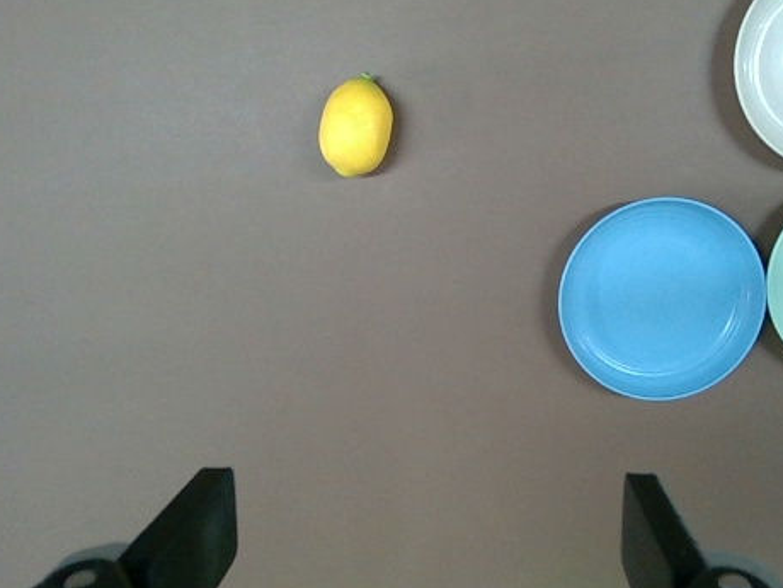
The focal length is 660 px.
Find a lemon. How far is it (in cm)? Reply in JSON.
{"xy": [354, 128], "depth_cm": 57.2}
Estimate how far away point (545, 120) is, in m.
0.624
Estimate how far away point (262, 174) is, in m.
0.637
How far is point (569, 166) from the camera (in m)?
0.631
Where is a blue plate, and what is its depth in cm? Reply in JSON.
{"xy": [661, 300], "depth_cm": 64.4}
